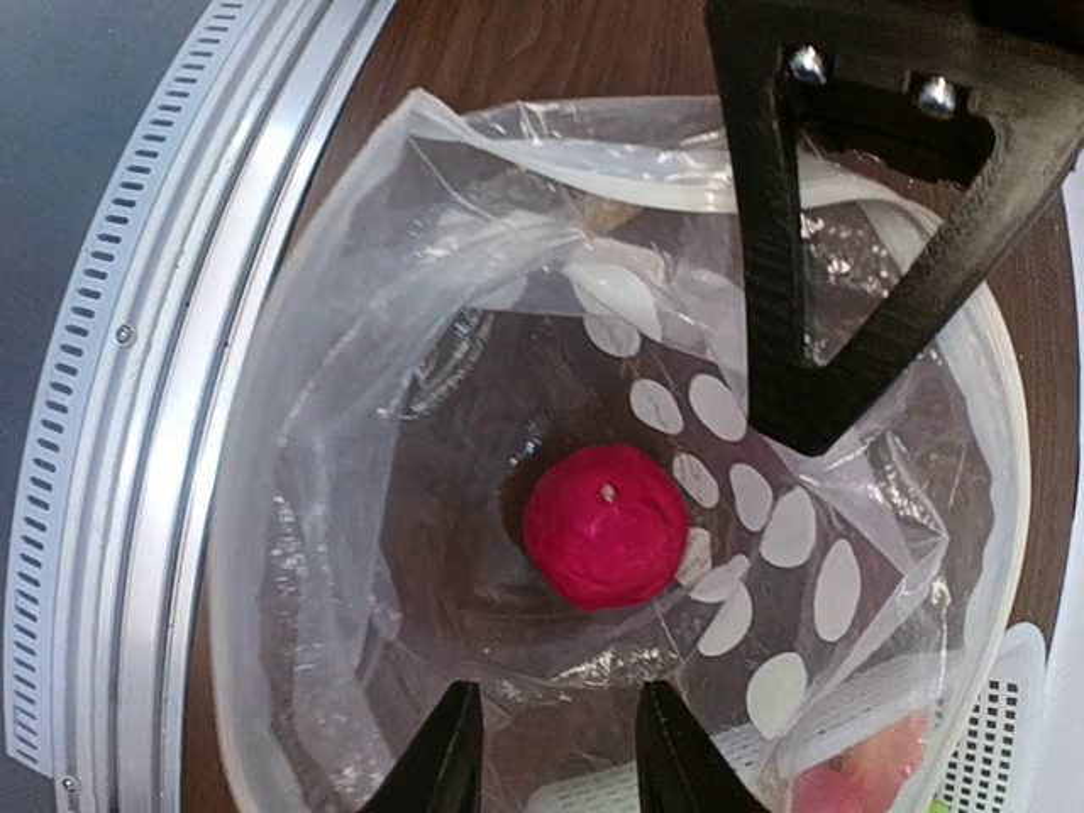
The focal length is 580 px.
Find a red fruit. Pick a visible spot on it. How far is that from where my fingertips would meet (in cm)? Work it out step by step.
Where the fingertips would meet: pixel (559, 710), depth: about 9.2 cm
Red fruit: pixel (607, 515), depth: about 23.1 cm
Ahead = object depth - fingertip depth = 23.1 - 9.2 = 13.9 cm
Right of the fingertips: about 2.2 cm
Down from the fingertips: about -0.9 cm
Total distance = sqrt(ahead^2 + right^2 + down^2) = sqrt(13.9^2 + 2.2^2 + (-0.9)^2) = 14.1 cm
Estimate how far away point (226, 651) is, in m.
0.25
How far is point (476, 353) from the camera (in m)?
0.29
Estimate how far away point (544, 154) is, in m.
0.10
